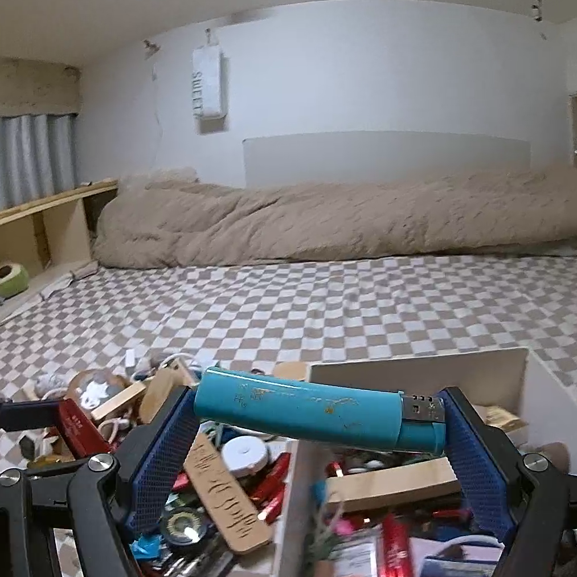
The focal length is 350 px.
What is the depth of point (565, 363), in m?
0.479
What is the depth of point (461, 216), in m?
0.958
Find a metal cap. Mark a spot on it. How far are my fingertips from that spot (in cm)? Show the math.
Where the fingertips would meet: pixel (321, 394), depth ≈ 12.9 cm
Metal cap: pixel (315, 410), depth ≈ 10.1 cm
Forward = object depth − fingertip depth = 10.1 − 12.9 = -2.8 cm
Right of the fingertips ≈ -0.2 cm
Down from the fingertips ≈ -0.3 cm
Straight-line distance = √(forward² + right² + down²) = √((-2.8)² + (-0.2)² + (-0.3)²) = 2.8 cm
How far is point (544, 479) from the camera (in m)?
0.061
